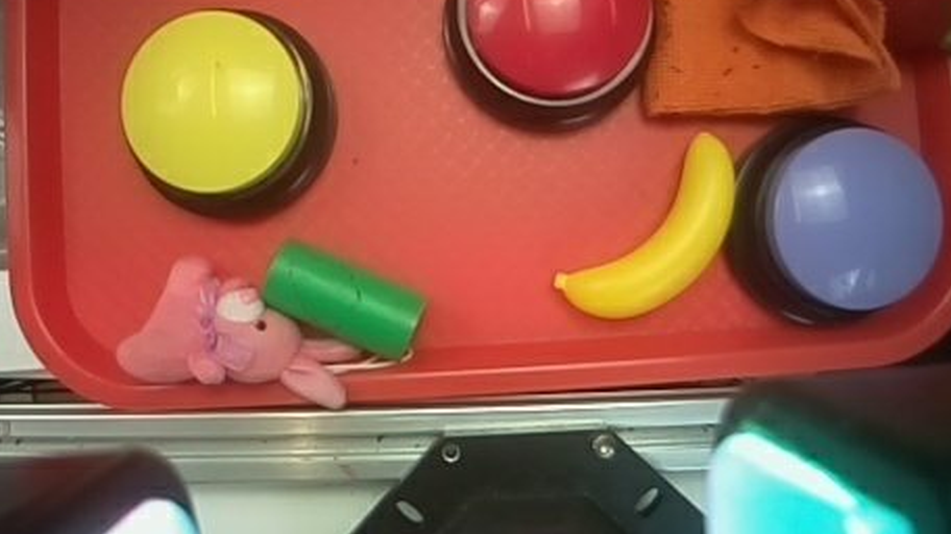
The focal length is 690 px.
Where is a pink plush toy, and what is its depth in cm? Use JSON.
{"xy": [211, 332], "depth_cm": 25.8}
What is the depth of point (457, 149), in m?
0.284
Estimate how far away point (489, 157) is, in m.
0.284
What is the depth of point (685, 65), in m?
0.273
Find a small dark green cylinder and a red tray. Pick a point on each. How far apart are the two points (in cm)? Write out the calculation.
Small dark green cylinder: at (345, 295), depth ≈ 25.5 cm
Red tray: at (461, 226), depth ≈ 28.3 cm
Gap in the image plane ≈ 5.0 cm
Depth gap = 28.3 − 25.5 = 2.8 cm
Total distance = √(gap in the image plane² + depth gap²) = √(5.0² + 2.8²) = 5.7 cm
